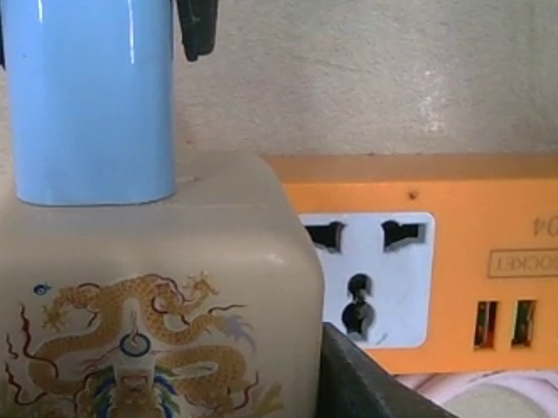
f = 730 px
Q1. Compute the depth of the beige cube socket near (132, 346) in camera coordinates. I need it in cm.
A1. Looks like 10.0 cm.

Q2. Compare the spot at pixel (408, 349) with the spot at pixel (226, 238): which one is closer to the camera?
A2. The spot at pixel (226, 238) is closest.

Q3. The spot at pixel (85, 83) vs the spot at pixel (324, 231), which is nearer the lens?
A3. I'd say the spot at pixel (85, 83).

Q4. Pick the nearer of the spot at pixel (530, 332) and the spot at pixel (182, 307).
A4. The spot at pixel (182, 307) sits closer.

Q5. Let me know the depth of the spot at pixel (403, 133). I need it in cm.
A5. Roughly 19.8 cm.

